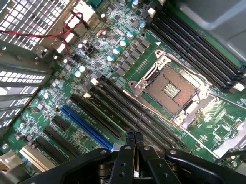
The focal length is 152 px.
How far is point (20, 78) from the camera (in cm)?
16.2
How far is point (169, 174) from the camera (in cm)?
7.5
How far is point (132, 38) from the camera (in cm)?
20.7
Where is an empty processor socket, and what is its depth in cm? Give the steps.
Position in the image: (171, 90)
Opposite edges: (155, 77), (187, 104)
Apparent size = √((187 - 155)² + (104 - 77)²) = 42 px
Physical size ≈ 5.7 cm
Depth = focal length · physical size / apparent size = 152 · 5.7 / 42 = 20.6 cm
